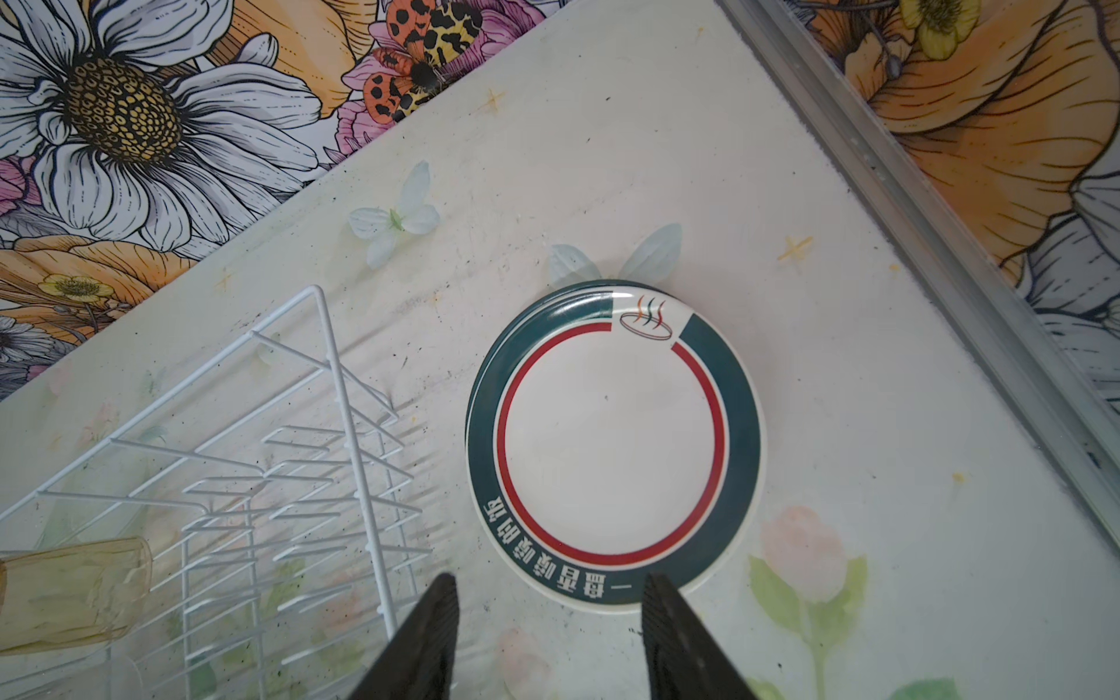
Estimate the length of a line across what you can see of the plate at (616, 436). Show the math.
Actual span ≈ 17.6 cm
Edge pixels: (473, 493), (755, 393)
Span in the image = √((755 - 473)² + (493 - 393)²) = 299 px
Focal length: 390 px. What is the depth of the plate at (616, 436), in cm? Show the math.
Depth = focal length · actual span / span in the image = 390 · 17.6 / 299 = 23.0 cm
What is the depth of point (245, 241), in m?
0.476
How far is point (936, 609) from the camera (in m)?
0.196
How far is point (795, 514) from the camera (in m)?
0.224
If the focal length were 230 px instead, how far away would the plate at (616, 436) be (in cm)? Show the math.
Depth = focal length · actual span / span in the image = 230 · 17.6 / 299 = 13.5 cm
